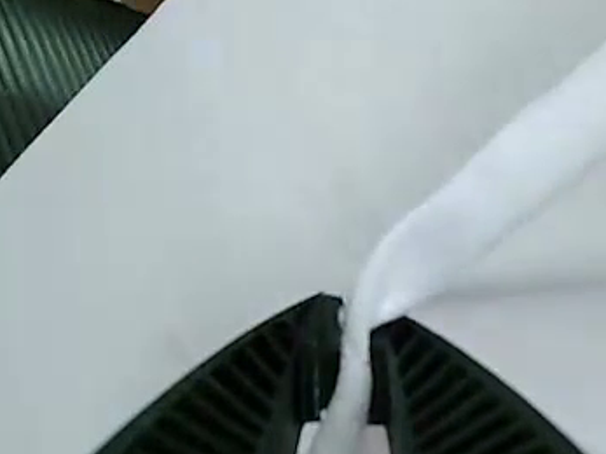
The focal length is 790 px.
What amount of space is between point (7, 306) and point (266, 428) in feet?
1.378

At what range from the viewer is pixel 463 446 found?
0.317 feet

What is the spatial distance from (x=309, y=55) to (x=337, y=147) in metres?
0.051

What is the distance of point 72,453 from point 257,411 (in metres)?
0.367

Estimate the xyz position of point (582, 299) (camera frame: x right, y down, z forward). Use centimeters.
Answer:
(10.5, 2.8, 29.0)

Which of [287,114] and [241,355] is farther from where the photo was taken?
[287,114]

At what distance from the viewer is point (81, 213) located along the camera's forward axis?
46.1 centimetres

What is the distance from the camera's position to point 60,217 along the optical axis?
1.543 feet

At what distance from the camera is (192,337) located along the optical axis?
1.324 ft

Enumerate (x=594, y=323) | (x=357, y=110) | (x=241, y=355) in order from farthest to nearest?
(x=357, y=110), (x=594, y=323), (x=241, y=355)

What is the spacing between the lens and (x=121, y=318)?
17.08 inches

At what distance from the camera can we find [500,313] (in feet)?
1.004

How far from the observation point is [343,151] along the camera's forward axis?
1.193 feet

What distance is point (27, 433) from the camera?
1.532 ft

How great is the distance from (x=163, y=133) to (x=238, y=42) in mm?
65

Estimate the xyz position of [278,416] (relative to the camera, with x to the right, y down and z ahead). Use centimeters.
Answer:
(-0.3, 2.6, 10.9)

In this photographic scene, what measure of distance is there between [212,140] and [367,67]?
97mm

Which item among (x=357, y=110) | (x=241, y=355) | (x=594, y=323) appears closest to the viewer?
(x=241, y=355)

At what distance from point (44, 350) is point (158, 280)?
92 mm

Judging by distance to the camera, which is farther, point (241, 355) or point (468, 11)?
point (468, 11)

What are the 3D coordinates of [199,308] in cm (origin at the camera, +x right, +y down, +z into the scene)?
(-5.1, 4.1, 40.4)

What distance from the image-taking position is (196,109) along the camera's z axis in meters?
0.421
